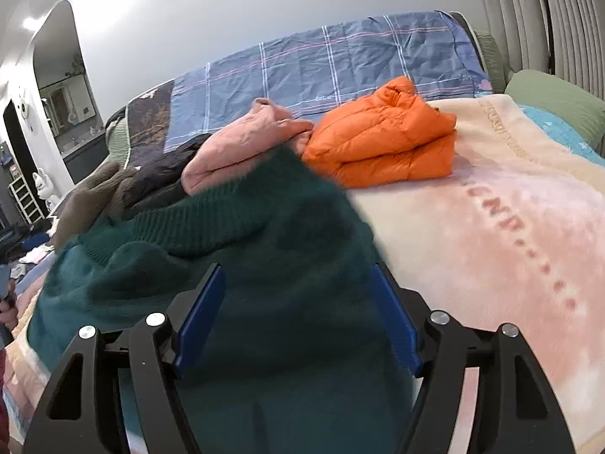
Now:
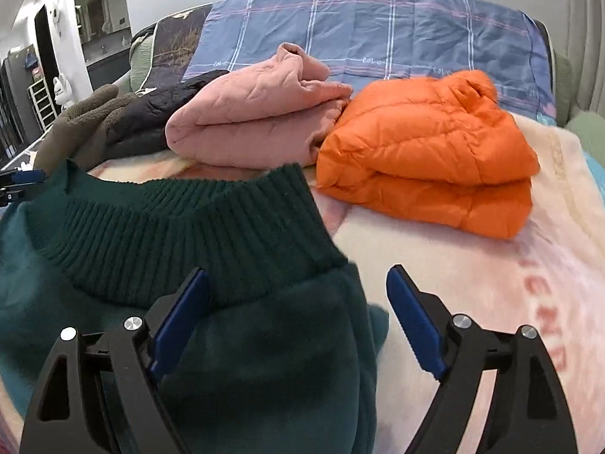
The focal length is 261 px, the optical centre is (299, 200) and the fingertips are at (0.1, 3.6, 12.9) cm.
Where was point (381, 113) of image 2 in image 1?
[335, 126]
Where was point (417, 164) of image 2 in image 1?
[365, 147]
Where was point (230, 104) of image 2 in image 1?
[230, 149]
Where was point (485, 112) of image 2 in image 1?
[402, 101]
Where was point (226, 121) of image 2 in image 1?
[228, 163]
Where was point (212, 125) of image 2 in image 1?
[218, 169]
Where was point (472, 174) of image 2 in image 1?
[402, 141]
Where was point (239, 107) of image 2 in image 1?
[237, 150]
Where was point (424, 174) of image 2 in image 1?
[372, 152]
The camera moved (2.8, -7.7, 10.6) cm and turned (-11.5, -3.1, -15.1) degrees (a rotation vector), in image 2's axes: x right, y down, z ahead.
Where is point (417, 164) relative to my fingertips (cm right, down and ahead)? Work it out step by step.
Same point in image 1: (365, 147)
Lens distortion: small
Without the rotation = (365, 147) rotated by (11.5, 3.1, 15.1) degrees = (404, 112)
Shift in y = 112 − 164 = -52 px
Pixels from centre = 112 − 200 = -88 px
Depth = (focal length × move down − pixels from centre × move ahead) / shift = (261 × (-7.7) − (-88) × 10.6) / (-52) = (-2009.7 − (-932.8)) / (-52) = -1076.9 / (-52) = 20.7 cm
Right of the camera ≈ 10.2 cm
Down from the camera ≈ -3.1 cm
Offset = (right, down, depth) − fingertips = (10.2, -3.1, 20.7) − (0.1, 3.6, 12.9) = (10.1, -6.7, 7.8) cm
Is that point where the fingertips would close? no
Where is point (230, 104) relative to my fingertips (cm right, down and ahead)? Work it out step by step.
Same point in image 1: (230, 149)
Lens distortion: too large to triangulate
Depth ≈ 30.0 cm
Right of the camera ≈ -8.5 cm
Down from the camera ≈ -11.8 cm
Offset = (right, down, depth) − fingertips = (-8.5, -11.8, 30.0) − (0.1, 3.6, 12.9) = (-8.6, -15.4, 17.1) cm
Is that point where the fingertips would close? no
